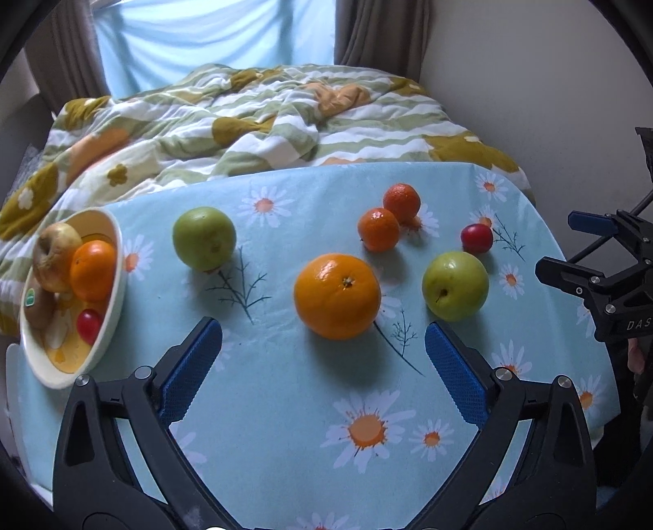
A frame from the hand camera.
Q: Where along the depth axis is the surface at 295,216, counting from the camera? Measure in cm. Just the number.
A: 23.6
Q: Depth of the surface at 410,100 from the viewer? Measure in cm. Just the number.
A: 74.8
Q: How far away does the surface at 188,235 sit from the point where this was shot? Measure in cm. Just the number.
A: 16.6
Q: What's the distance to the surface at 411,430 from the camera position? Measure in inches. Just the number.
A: 5.5
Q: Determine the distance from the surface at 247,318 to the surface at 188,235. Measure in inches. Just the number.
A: 3.0
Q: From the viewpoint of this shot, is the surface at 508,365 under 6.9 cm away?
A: nope
